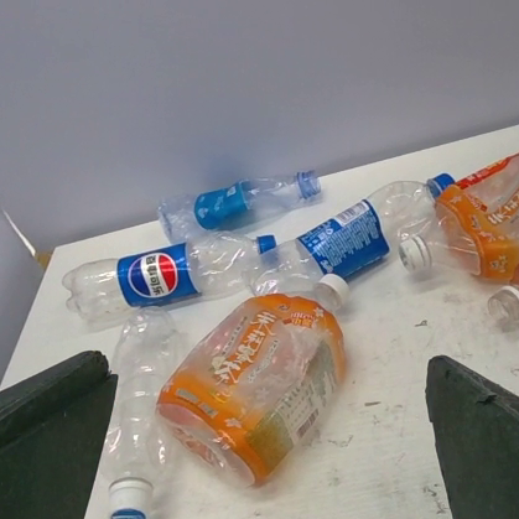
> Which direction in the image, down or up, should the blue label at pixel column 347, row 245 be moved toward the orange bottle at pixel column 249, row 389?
down
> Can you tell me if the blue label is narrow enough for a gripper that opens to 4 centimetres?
no
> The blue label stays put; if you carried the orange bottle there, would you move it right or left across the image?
right
